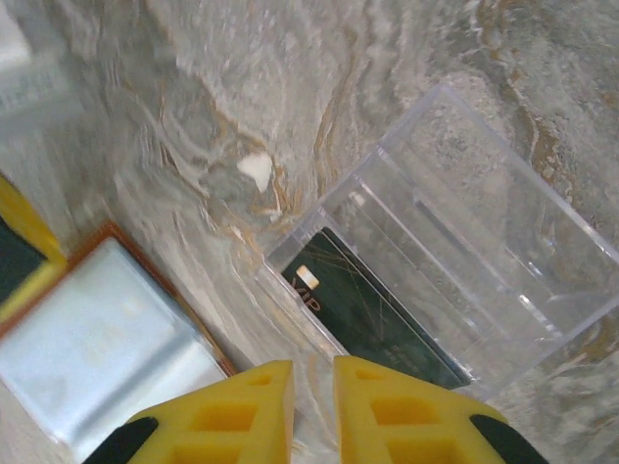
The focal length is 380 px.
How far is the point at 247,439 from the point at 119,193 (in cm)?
19.9

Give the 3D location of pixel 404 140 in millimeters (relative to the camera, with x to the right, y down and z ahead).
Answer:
(51, -49, 206)

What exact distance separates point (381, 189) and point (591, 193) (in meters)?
0.11

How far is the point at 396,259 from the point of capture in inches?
7.98

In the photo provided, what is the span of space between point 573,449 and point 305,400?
13.6cm

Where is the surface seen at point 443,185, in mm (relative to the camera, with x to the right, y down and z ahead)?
(71, -25, 203)

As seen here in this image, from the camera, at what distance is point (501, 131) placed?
0.20 meters

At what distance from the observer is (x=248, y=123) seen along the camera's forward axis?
0.22 m

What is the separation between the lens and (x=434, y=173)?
20.4 centimetres

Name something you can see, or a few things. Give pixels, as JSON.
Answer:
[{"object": "clear tray", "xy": [485, 172]}]

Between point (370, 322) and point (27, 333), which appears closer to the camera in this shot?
point (370, 322)

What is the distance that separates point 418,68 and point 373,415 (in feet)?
0.64

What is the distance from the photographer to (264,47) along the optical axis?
21.7 centimetres

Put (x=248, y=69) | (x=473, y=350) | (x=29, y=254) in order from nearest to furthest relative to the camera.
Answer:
(x=29, y=254) < (x=473, y=350) < (x=248, y=69)

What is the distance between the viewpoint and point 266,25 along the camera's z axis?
0.22 m

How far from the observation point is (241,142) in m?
0.22

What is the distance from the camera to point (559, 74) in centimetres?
20.0

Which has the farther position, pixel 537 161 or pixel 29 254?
pixel 537 161
